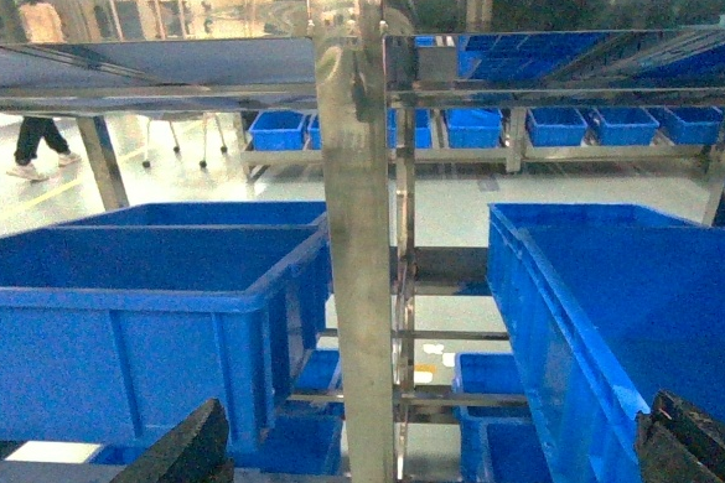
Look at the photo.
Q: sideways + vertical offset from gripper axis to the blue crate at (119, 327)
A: Left by 25.7 centimetres, down by 18.3 centimetres.
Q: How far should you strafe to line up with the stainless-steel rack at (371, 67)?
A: Left by 1.8 centimetres.
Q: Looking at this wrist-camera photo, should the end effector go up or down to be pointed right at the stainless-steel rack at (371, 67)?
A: Up.
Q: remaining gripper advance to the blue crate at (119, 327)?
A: 30.9 centimetres.
